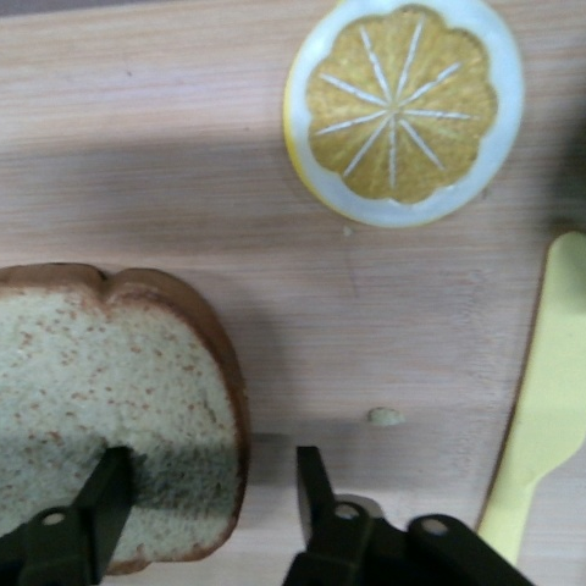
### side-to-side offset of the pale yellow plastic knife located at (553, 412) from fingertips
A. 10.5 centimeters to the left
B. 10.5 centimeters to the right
B

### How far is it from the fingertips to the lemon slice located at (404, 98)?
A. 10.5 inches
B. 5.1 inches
B

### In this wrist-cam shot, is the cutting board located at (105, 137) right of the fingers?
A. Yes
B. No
B

